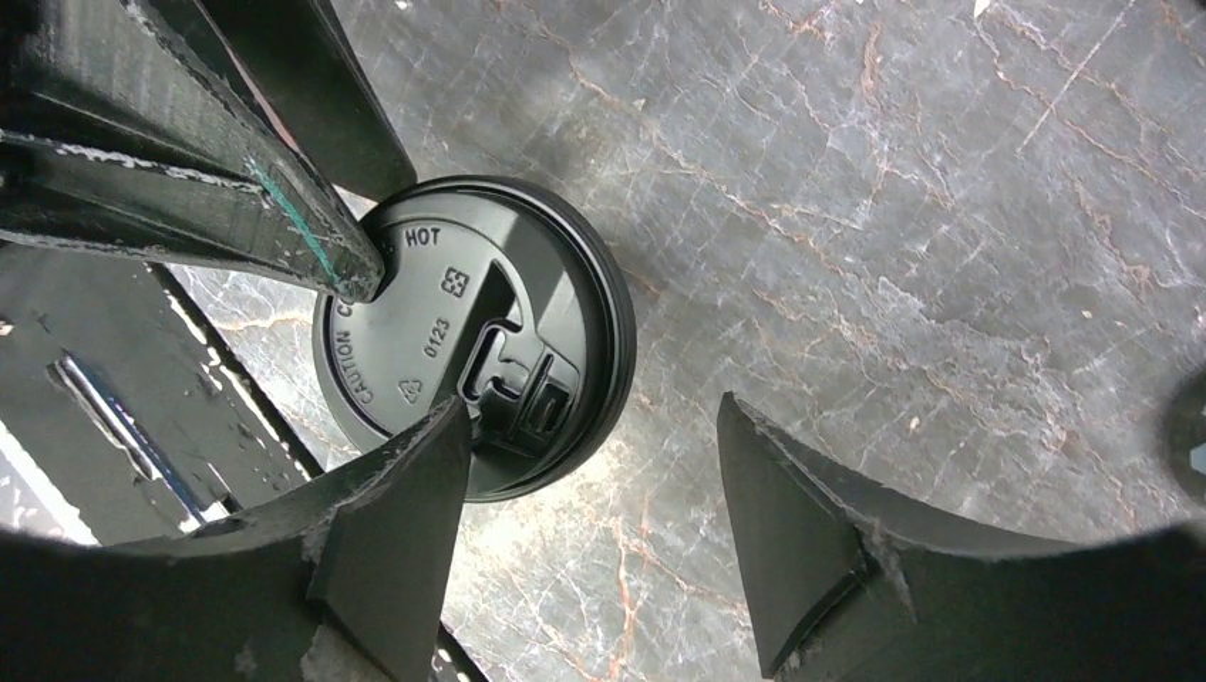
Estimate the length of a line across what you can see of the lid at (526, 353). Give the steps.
Actual span ≈ 6.9 cm
Opposite edges: (384, 287), (625, 399)
Span in pixels = sqrt((625 - 384)^2 + (399 - 287)^2) = 266 px
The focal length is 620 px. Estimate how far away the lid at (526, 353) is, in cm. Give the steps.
Depth = focal length * actual span / span in pixels = 620 * 6.9 / 266 = 16.1 cm
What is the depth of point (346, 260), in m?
0.15
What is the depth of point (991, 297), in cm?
23.6
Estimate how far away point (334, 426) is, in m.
0.28
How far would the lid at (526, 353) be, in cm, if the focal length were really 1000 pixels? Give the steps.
Depth = focal length * actual span / span in pixels = 1000 * 6.9 / 266 = 25.9 cm
